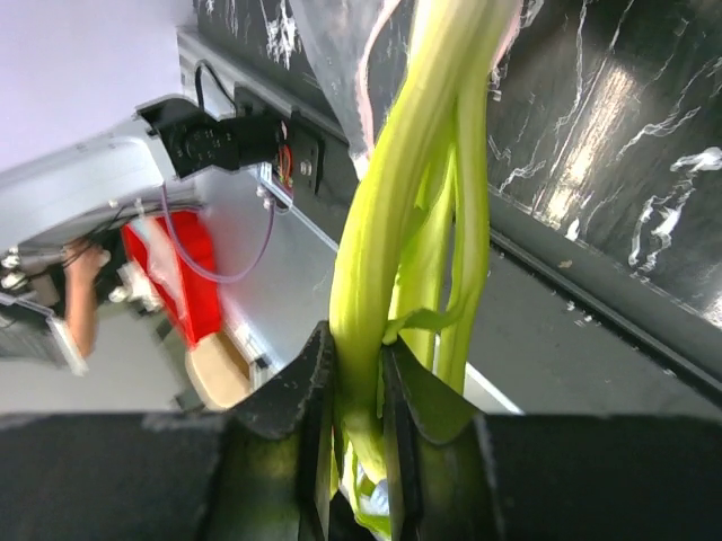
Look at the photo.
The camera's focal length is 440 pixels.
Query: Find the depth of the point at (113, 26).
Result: 640 millimetres
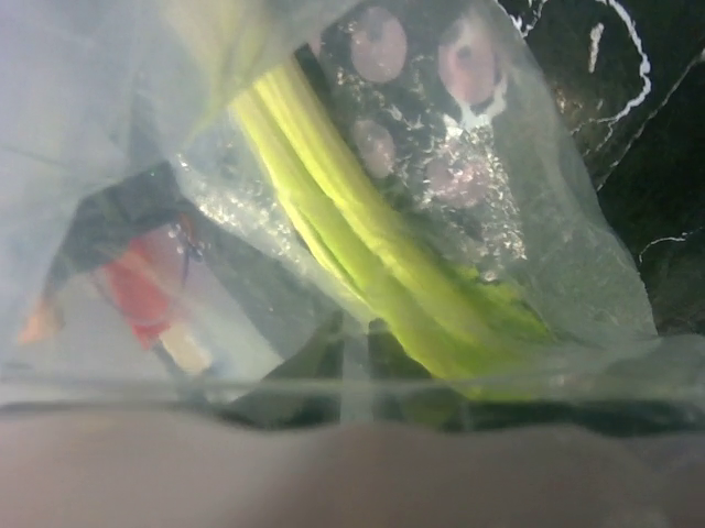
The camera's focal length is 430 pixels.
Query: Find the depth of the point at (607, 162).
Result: 122 millimetres
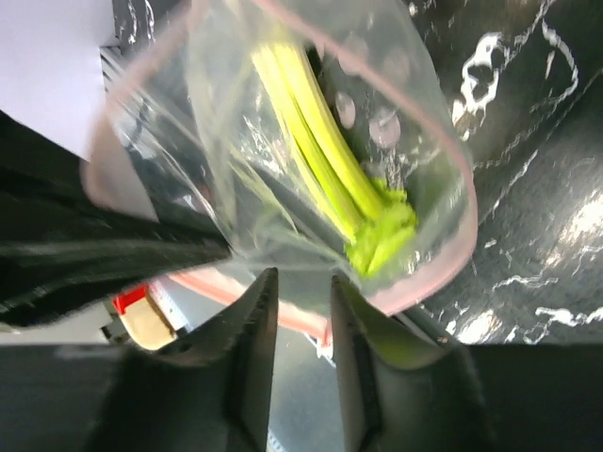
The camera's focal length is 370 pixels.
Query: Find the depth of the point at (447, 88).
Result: 238 millimetres
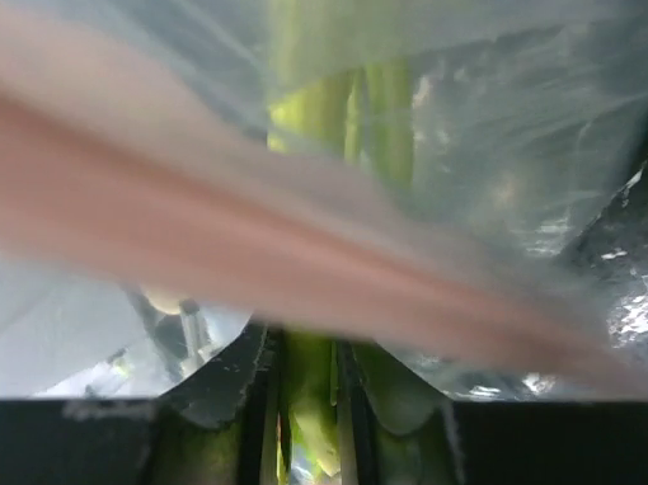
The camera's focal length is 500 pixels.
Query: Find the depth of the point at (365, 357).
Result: 99 millimetres
